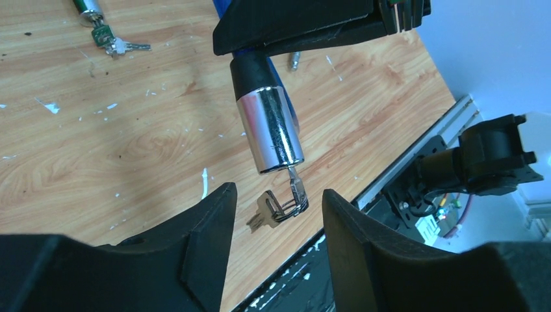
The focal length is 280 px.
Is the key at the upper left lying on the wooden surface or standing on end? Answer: It is lying on the wooden surface.
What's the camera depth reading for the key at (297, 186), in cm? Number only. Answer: 13.4
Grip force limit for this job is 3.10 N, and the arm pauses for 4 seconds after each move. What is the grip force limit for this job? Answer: The grip force limit is 3.10 N.
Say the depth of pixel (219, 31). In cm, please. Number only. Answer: 13.9
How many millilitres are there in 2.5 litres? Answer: There are 2,500 millilitres in 2.5 litres.
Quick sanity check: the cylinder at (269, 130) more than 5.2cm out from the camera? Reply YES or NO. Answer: YES
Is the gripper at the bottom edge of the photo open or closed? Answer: The gripper is open, with a gap between its fingertips.
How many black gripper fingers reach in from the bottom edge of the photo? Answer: Two fingers.
